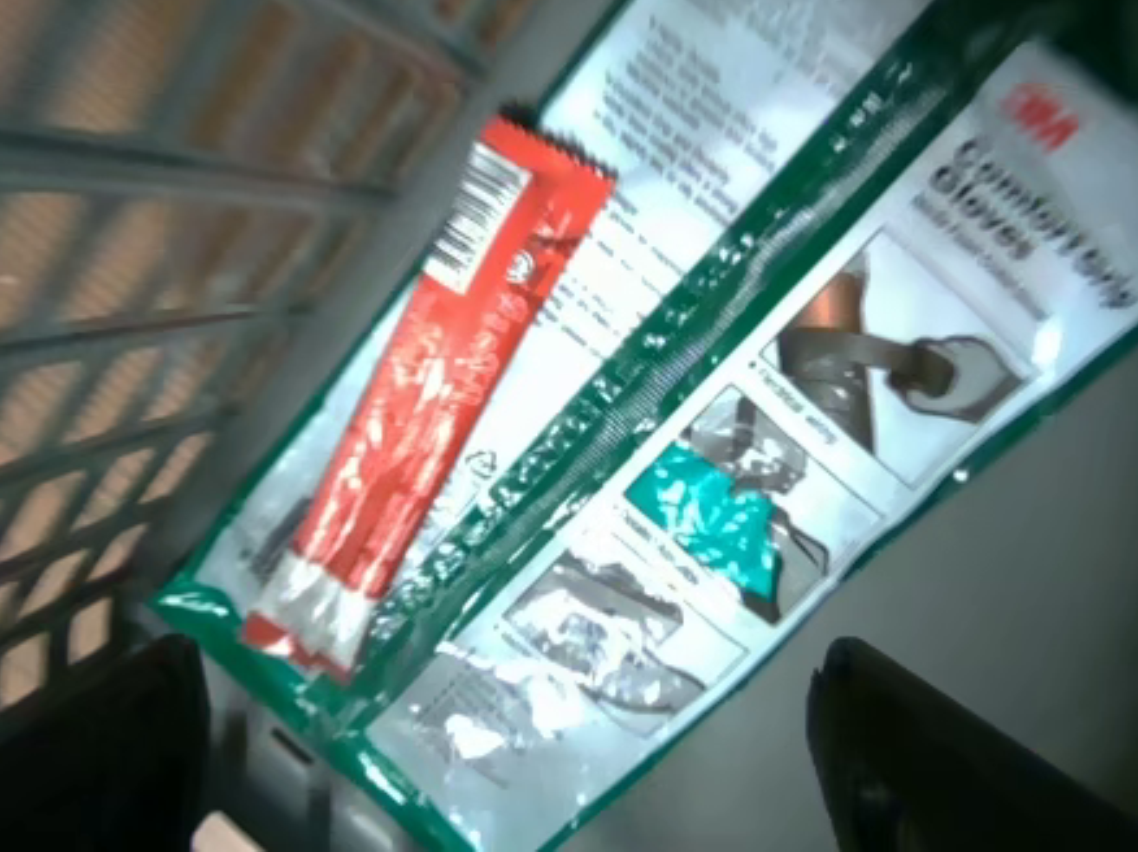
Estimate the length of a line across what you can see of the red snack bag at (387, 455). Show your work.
True span: about 15.5 cm
Edges: (279, 655), (556, 146)
Span in pixels = sqrt((556 - 279)^2 + (655 - 146)^2) = 579 px
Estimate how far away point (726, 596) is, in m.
0.21
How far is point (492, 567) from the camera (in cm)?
22.1
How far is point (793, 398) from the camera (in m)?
0.19
